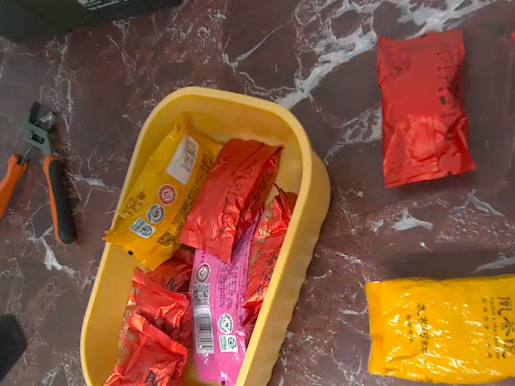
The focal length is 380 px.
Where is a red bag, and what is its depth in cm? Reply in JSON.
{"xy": [425, 120], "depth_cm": 23.4}
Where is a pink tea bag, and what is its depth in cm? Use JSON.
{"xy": [219, 281], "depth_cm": 28.8}
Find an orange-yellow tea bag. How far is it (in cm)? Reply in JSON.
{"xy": [470, 330], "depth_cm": 20.7}
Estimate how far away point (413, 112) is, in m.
0.237
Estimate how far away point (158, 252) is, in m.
0.320
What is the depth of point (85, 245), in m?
0.438
